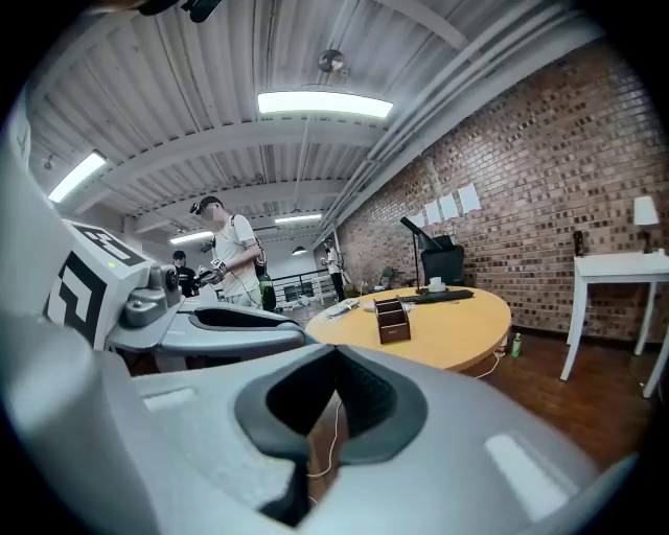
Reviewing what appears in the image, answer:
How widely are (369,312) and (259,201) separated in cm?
319.7

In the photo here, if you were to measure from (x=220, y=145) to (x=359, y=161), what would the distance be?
245.6cm

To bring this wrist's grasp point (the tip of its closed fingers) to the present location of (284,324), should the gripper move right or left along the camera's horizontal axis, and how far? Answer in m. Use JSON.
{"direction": "left", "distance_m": 0.038}

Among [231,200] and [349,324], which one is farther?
[231,200]

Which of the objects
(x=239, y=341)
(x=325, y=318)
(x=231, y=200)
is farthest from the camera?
(x=231, y=200)

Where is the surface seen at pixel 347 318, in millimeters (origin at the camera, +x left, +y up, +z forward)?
(-61, -278, 819)

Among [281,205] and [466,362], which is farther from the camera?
[281,205]

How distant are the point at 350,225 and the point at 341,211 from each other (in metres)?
0.74

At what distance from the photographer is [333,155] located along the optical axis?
8.352ft

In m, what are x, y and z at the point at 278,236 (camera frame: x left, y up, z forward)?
(1.902, 0.978, 5.006)

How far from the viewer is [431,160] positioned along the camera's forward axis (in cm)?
173.6

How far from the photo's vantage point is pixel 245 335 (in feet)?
0.31

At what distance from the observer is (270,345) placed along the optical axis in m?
0.10

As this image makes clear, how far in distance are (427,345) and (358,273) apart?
13.605 feet

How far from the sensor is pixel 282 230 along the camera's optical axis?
4.98 m

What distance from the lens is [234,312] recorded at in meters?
0.13

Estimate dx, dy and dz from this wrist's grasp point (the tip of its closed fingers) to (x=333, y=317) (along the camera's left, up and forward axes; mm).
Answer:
(5, -234, 757)

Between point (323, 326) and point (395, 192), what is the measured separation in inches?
104.95

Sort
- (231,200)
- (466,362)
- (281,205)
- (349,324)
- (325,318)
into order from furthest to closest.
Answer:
1. (281,205)
2. (231,200)
3. (325,318)
4. (349,324)
5. (466,362)

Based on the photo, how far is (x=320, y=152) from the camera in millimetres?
2394

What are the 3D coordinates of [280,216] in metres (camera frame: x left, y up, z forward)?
(1.365, 1.219, 3.682)

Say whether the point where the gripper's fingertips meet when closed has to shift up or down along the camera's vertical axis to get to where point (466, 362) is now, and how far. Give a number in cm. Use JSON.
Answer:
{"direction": "down", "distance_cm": 18.0}

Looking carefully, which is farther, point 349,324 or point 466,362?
point 349,324

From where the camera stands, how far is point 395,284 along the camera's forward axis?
3.03m

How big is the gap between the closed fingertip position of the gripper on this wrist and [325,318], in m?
0.82

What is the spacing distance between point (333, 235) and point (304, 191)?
235.1 centimetres

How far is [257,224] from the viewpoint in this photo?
4.59 m
